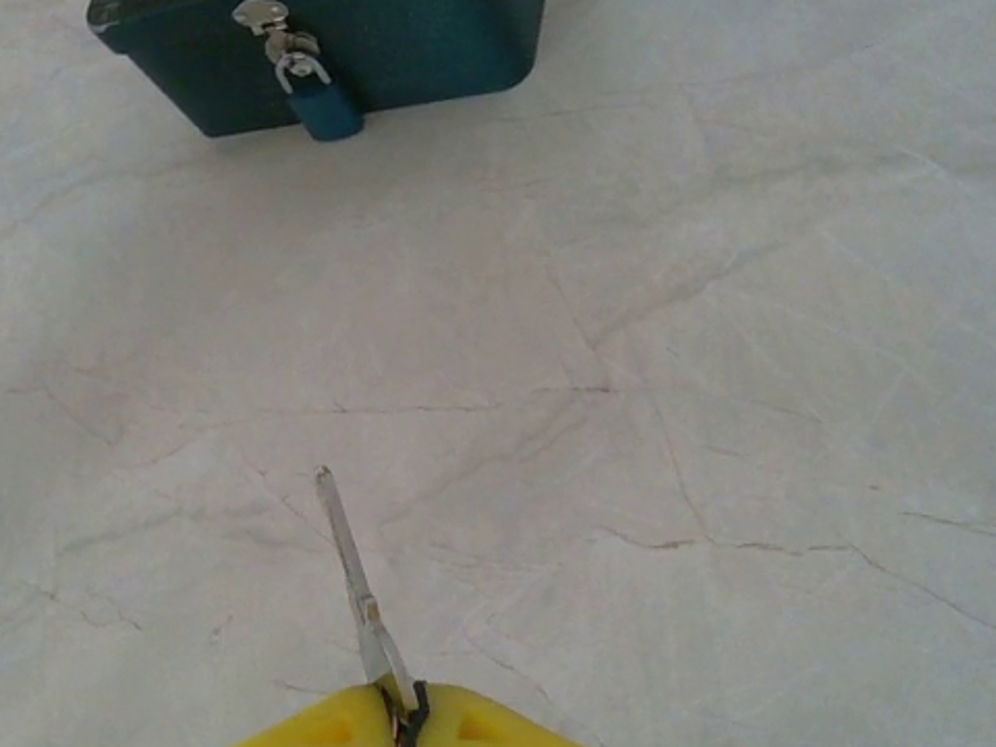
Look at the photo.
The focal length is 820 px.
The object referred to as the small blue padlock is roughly 0.04m long.
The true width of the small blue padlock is 0.02m.
